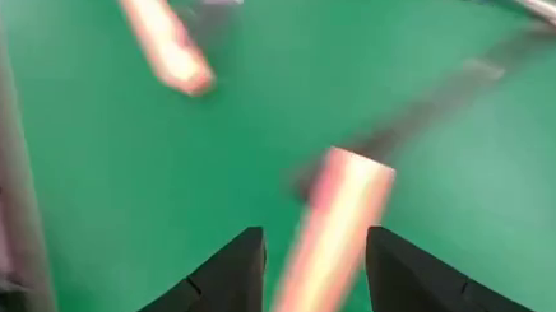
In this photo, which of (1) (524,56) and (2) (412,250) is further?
(1) (524,56)

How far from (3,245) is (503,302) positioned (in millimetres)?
270

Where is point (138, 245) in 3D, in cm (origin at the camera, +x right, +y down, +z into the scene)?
(-7.8, 5.0, 22.8)

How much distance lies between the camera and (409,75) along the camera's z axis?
21.4cm

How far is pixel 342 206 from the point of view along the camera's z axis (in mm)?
189

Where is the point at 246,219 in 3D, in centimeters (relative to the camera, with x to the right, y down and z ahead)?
(-1.6, 3.4, 21.6)

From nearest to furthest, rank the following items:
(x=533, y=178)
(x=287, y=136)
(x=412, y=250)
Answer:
(x=412, y=250) → (x=533, y=178) → (x=287, y=136)

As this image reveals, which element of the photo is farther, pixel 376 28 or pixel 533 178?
pixel 376 28

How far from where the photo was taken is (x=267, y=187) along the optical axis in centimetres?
21.8

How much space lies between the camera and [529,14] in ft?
0.680

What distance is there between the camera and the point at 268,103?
0.756ft

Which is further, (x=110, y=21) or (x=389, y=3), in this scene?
(x=110, y=21)

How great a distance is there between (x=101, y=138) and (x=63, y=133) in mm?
30

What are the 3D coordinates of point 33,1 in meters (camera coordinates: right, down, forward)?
(-0.176, -0.111, 0.298)

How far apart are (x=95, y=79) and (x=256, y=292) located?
224 millimetres

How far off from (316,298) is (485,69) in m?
0.139

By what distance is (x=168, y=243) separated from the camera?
0.224m

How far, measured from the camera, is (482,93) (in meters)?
0.203

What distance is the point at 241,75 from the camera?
239 mm

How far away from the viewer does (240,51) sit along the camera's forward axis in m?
0.244

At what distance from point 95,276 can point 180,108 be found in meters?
0.108

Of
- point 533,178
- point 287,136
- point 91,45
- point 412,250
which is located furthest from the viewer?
point 91,45

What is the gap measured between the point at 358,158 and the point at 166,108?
12.0 centimetres
